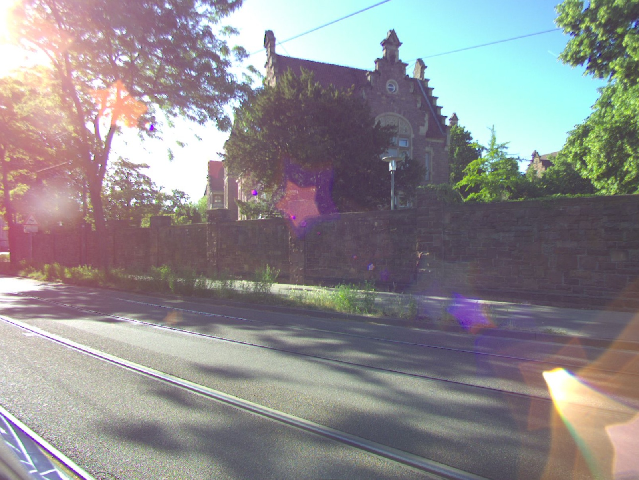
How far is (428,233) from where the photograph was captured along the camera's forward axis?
406 inches

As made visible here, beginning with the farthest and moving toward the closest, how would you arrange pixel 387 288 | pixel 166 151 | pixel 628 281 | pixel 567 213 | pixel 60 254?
pixel 60 254, pixel 166 151, pixel 387 288, pixel 567 213, pixel 628 281

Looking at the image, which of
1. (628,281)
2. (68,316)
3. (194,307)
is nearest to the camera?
(628,281)

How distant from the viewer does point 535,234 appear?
879 cm

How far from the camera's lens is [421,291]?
1048 cm

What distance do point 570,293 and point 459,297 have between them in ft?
7.89

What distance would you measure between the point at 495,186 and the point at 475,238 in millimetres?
36853

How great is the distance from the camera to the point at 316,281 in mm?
12864

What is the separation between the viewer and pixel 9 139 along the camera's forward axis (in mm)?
21383

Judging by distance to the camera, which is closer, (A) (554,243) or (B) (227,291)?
(A) (554,243)

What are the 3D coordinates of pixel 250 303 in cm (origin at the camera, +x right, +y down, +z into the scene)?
(-169, 151, 985)

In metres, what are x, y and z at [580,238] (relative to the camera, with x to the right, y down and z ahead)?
(5.51, -0.03, 8.23)

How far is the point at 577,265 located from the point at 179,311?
10272mm

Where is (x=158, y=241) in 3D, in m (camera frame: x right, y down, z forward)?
(-7.75, 0.09, 19.54)

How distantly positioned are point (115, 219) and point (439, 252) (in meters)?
20.9

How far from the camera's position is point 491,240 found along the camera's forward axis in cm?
941

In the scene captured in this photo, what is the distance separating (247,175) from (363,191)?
6.02 meters

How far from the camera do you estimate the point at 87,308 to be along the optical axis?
1050cm

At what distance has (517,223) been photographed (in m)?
9.07

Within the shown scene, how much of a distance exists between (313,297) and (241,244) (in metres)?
6.64

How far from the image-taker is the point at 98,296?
13.1 m

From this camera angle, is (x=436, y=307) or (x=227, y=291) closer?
(x=436, y=307)
